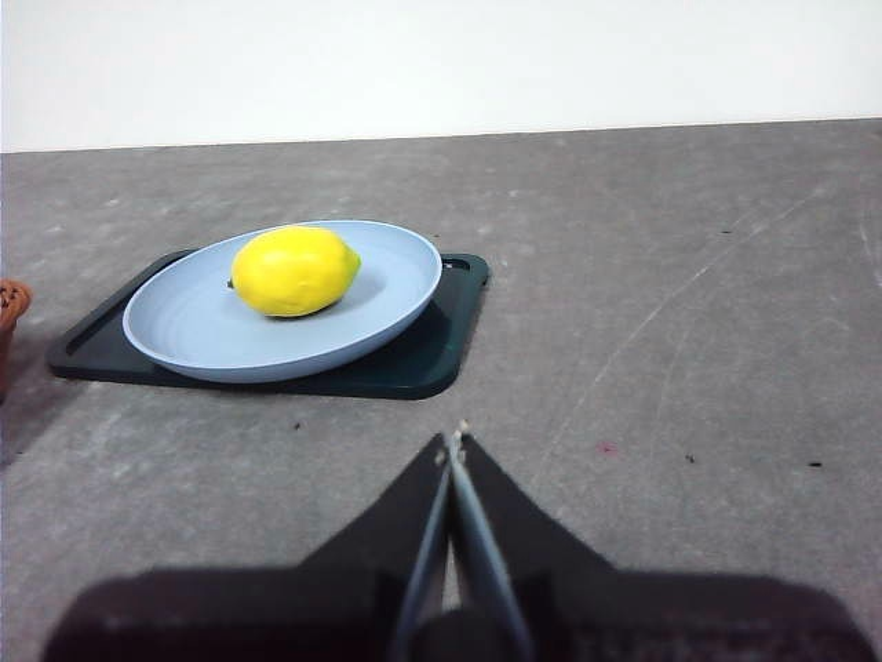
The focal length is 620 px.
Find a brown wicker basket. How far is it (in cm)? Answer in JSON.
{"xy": [17, 295], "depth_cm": 35.9}
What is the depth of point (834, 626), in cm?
5.3
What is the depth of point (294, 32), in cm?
75.3
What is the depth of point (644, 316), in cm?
39.7
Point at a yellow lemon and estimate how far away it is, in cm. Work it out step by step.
Location: (292, 269)
Opposite edges: (232, 271), (357, 271)
Apparent size = 357 - 232 = 125 px
True size ≈ 7.8 cm
Depth = focal length · true size / apparent size = 620 · 7.8 / 125 = 38.7 cm
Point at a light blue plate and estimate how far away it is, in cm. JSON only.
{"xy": [195, 327], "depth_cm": 41.4}
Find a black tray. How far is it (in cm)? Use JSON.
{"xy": [411, 368], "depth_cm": 36.2}
